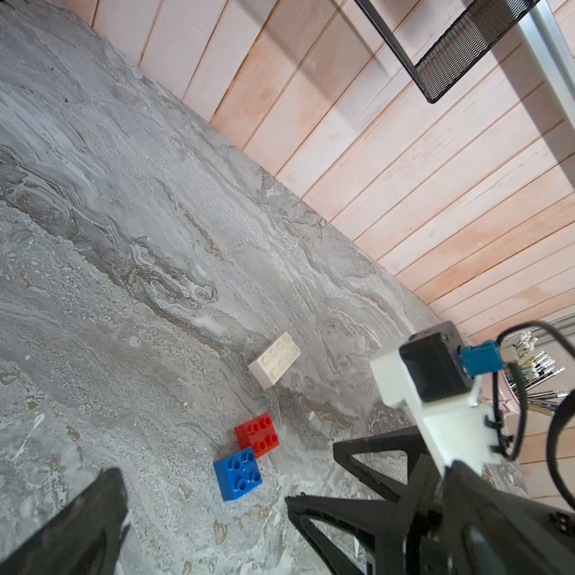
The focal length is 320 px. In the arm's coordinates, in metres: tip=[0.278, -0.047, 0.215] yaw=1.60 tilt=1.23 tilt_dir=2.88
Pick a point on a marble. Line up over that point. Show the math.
Marble: at (74, 262)
Spot straight below the gripper: (104, 524)
Gap right in the image ~ -0.083 m
Gap up in the image ~ 0.179 m
Image right, in the arm's axes = (cos(yaw), sin(yaw)) = (cos(1.60), sin(1.60)) = (-0.029, 1.000)
Image up, in the arm's axes = (-sin(yaw), cos(yaw)) = (-1.000, -0.029)
Move = gap right * image right + gap up * image up = -0.083 * (-0.029, 1.000) + 0.179 * (-1.000, -0.029) = (-0.177, -0.088) m
Goal = tip + move = (0.278, -0.047) + (-0.177, -0.088) = (0.101, -0.135) m
Distance to move = sqrt((-0.177)**2 + (-0.088)**2) = 0.198 m
Lined up before moving (within 0.02 m)? 0.198 >= 0.02, so no
